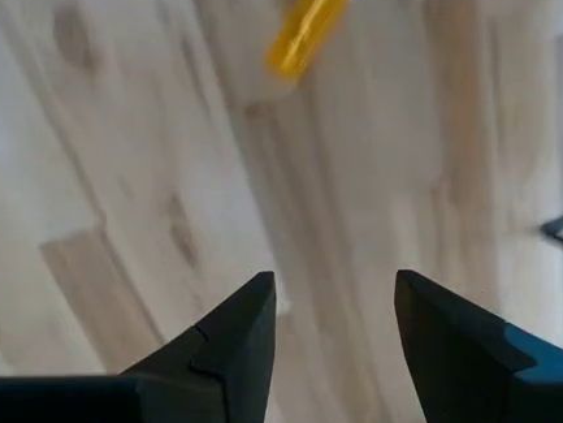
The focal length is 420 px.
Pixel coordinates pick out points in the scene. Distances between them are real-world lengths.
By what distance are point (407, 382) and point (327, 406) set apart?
0.07m

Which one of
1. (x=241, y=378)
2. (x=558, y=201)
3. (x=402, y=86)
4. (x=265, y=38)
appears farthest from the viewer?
(x=558, y=201)

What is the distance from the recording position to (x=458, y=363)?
72mm

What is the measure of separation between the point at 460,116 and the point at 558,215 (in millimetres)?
123

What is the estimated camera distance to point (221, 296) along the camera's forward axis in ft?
0.94

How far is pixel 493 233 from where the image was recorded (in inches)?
12.27

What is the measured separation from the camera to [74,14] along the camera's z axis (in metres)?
0.23

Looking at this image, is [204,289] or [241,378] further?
[204,289]

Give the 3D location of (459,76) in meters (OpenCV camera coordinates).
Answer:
(0.117, -0.088, 0.270)

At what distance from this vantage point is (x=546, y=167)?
303 millimetres

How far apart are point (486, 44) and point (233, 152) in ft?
0.58

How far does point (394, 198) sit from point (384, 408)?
0.593 ft

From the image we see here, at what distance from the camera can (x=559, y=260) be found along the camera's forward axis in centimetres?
33.1

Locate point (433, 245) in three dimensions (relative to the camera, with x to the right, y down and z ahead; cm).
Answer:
(11.2, 2.5, 30.5)

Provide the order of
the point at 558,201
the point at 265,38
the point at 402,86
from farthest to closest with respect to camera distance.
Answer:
the point at 558,201, the point at 402,86, the point at 265,38

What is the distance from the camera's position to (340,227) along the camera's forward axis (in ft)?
0.94

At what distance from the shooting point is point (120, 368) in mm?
290

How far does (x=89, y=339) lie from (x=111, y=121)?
142 millimetres

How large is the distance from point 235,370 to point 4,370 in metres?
0.28

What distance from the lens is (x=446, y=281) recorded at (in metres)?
0.32

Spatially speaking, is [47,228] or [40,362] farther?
[40,362]

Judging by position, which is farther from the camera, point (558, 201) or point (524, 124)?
point (558, 201)

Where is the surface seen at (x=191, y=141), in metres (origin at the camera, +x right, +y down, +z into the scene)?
(-0.053, -0.042, 0.253)
